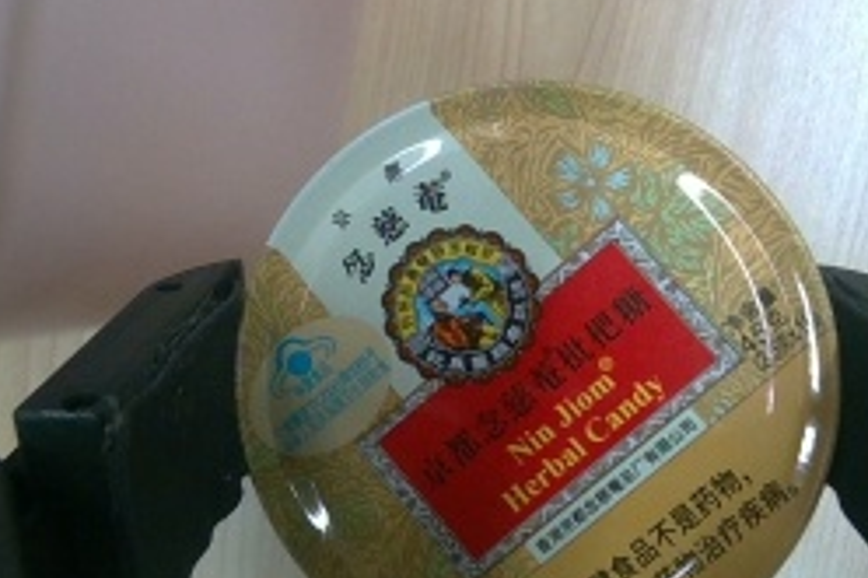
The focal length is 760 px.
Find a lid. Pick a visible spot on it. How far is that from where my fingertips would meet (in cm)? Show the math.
Where the fingertips would meet: at (516, 338), depth ≈ 11.4 cm
Lid: at (540, 383), depth ≈ 8.3 cm
Forward = object depth - fingertip depth = 8.3 - 11.4 = -3.1 cm
Right of the fingertips ≈ 0.0 cm
Down from the fingertips ≈ 0.3 cm
Total distance = √(forward² + right² + down²) = √((-3.1)² + 0.0² + 0.3²) = 3.1 cm
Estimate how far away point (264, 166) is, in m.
0.153
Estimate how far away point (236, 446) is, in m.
0.090
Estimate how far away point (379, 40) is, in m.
0.194
